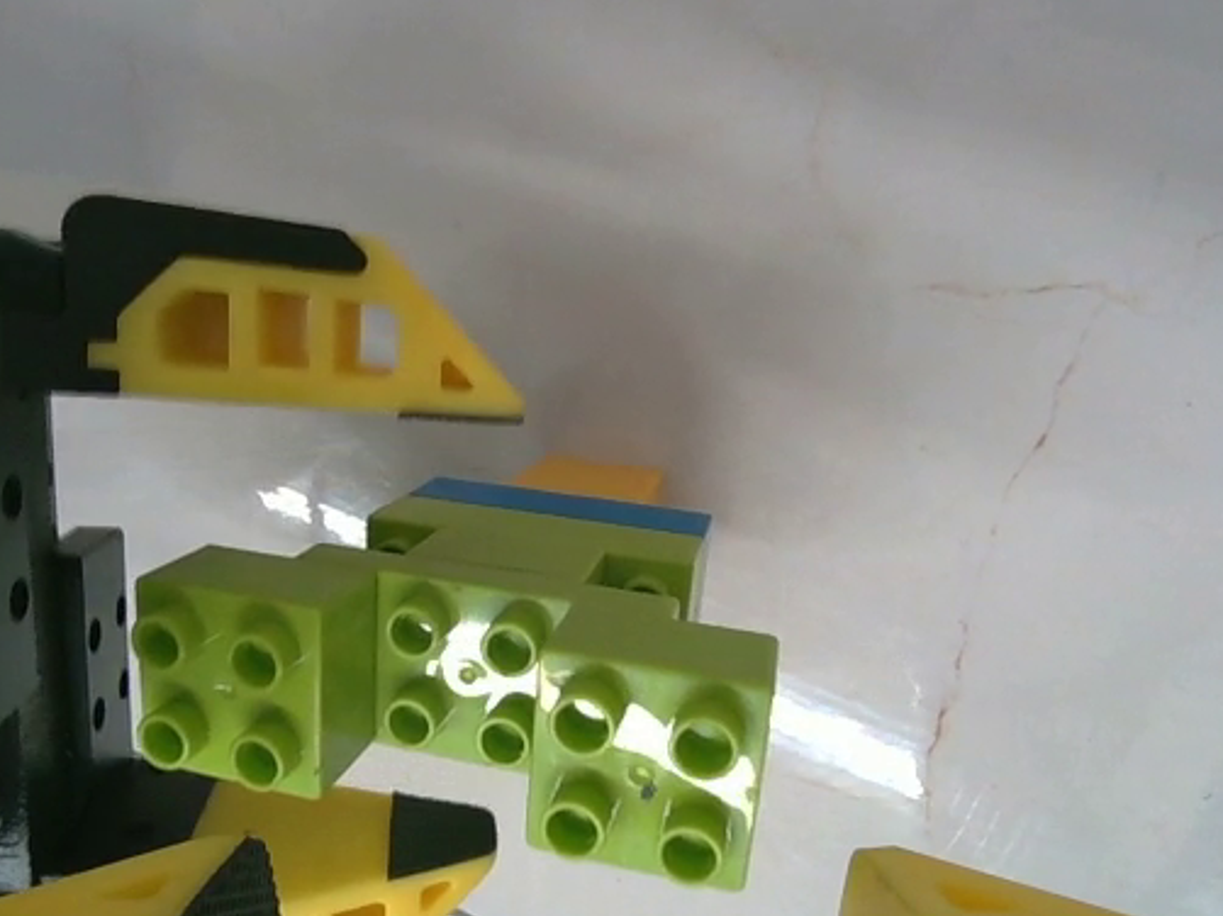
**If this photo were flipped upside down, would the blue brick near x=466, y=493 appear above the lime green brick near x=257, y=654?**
no

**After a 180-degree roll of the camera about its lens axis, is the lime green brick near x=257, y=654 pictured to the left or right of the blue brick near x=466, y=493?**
right

